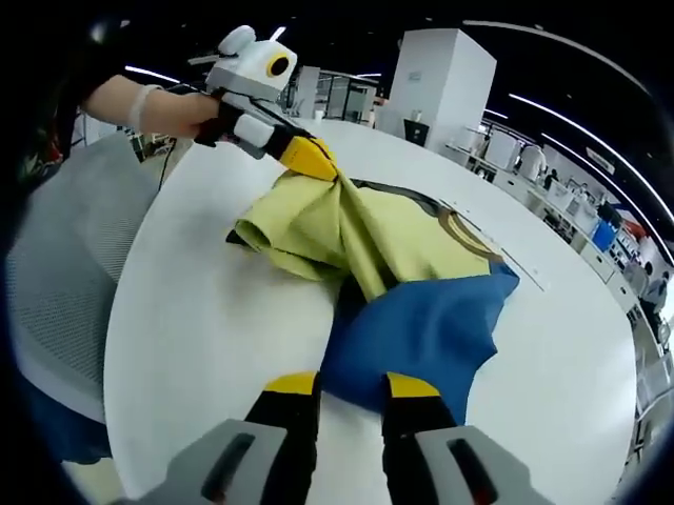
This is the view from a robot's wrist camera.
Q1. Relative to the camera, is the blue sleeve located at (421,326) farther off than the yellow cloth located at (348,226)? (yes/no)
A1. No.

